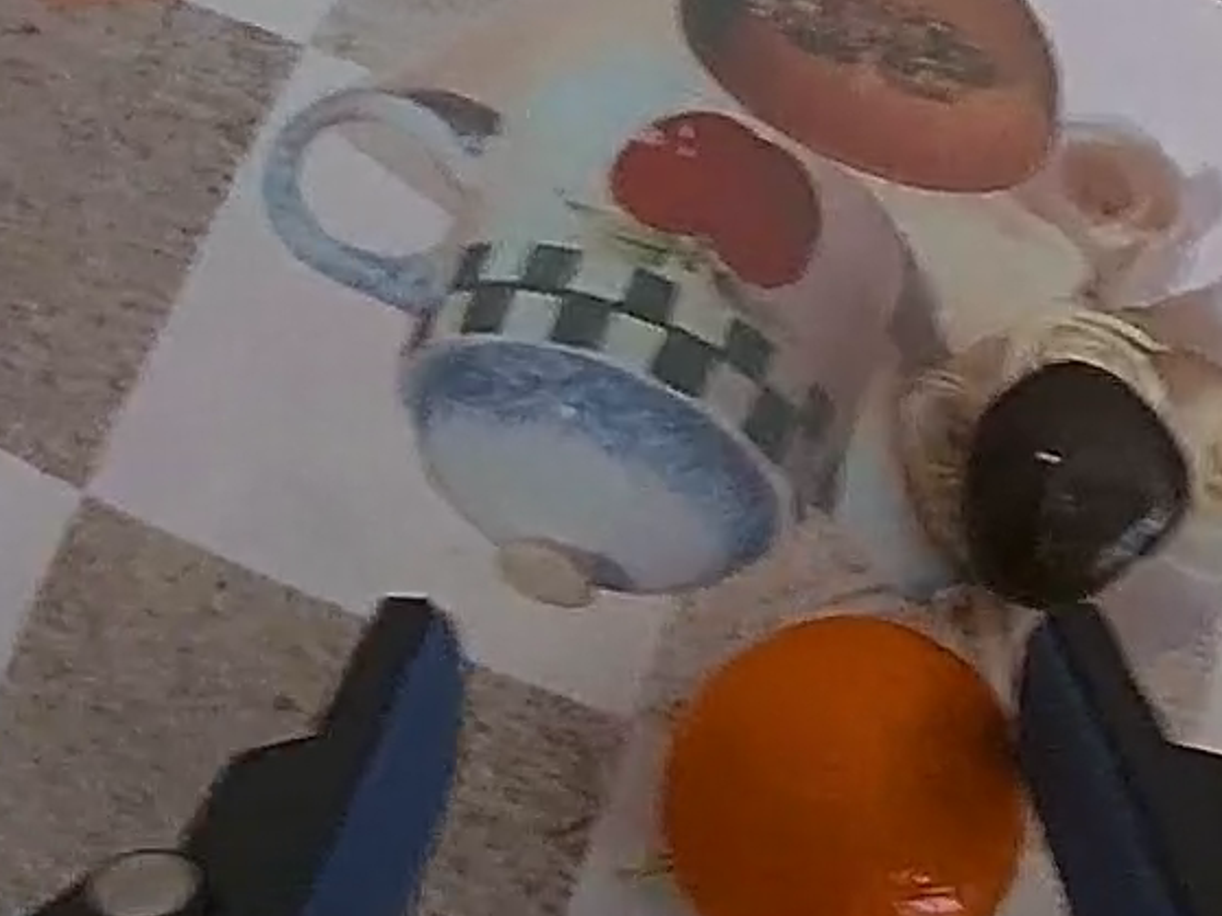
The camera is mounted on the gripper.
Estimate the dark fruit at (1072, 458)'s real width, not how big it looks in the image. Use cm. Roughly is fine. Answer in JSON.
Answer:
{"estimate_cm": 3}
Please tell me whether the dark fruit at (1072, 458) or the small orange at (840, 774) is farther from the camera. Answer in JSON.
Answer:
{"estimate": "dark fruit"}
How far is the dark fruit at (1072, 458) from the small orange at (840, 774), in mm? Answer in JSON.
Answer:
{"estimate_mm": 45}
